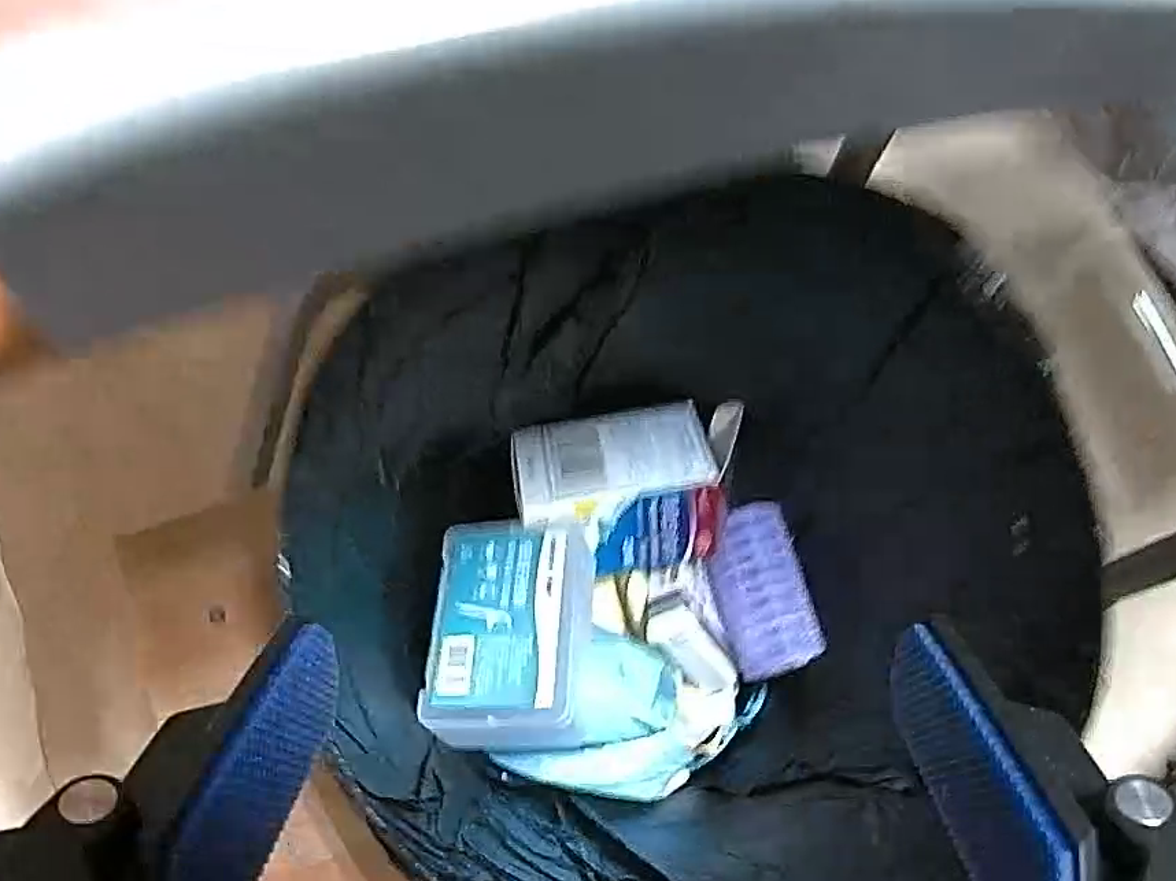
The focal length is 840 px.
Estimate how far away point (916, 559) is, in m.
0.303
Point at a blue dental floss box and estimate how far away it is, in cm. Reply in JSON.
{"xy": [503, 637], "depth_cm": 28.3}
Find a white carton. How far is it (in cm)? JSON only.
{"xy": [613, 459], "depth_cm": 33.0}
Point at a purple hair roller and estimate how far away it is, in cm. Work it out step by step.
Pixel: (764, 596)
Edge pixels: (733, 506), (784, 674)
Apparent size = √((784 - 733)² + (674 - 506)²) = 176 px
Actual size ≈ 7.9 cm
Depth = focal length · actual size / apparent size = 840 · 7.9 / 176 = 37.7 cm
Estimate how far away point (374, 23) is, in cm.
7.4
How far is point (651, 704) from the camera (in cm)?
32.6
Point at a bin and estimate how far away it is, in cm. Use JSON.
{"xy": [976, 404], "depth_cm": 26.6}
